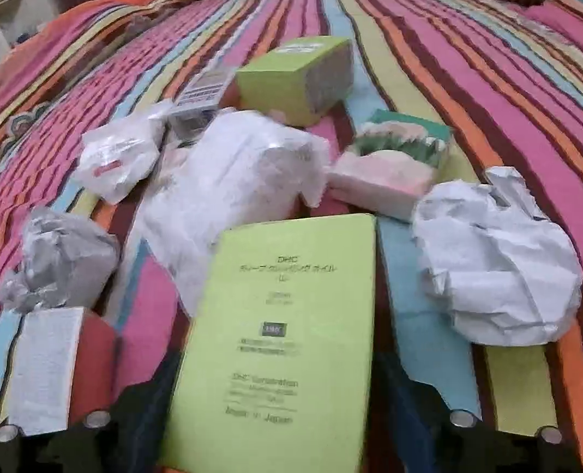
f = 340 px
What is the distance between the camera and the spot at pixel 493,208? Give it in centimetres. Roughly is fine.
9 cm.

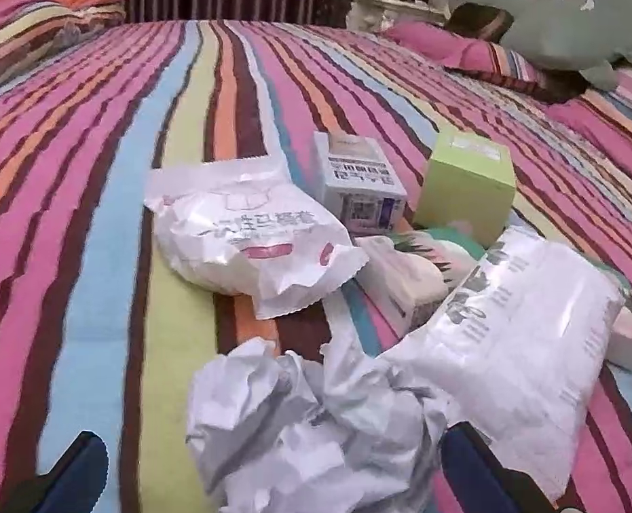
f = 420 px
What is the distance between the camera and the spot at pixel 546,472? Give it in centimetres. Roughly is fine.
13 cm.

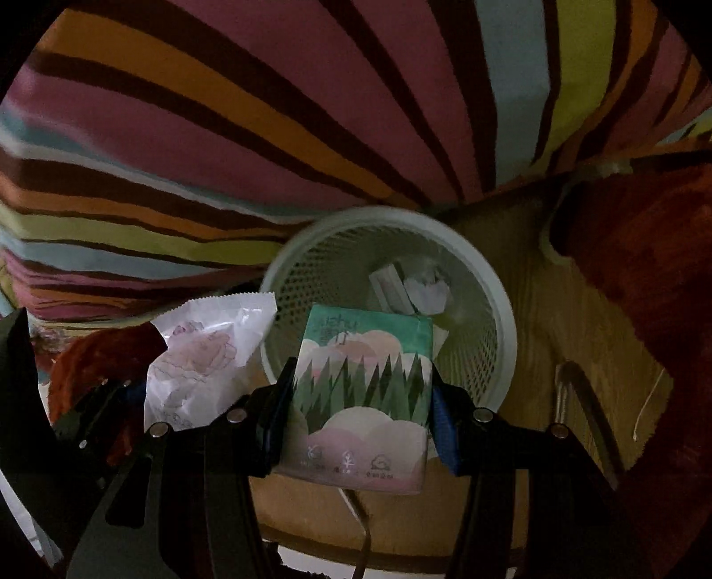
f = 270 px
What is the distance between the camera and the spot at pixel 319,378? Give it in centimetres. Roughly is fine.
10 cm.

